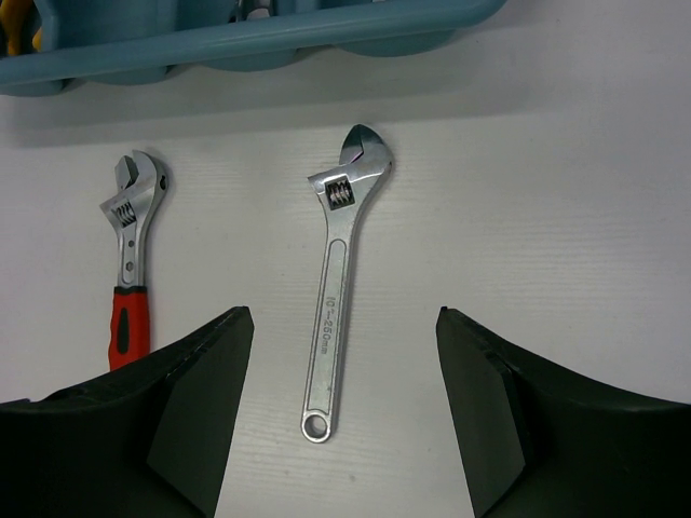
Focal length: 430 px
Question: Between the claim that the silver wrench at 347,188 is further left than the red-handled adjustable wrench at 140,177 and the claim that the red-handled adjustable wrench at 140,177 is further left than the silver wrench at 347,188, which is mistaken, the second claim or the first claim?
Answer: the first claim

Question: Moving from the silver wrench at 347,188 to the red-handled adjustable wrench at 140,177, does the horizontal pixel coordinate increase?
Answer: no

